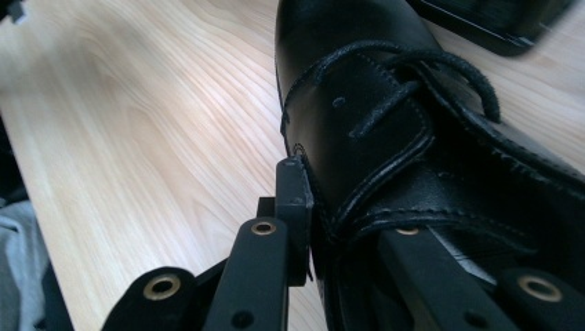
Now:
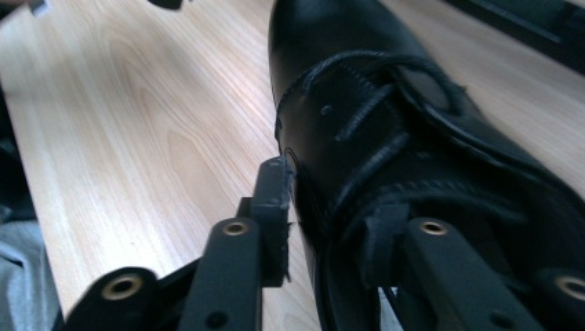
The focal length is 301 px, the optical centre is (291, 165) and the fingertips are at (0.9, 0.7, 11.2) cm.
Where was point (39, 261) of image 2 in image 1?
[31, 227]
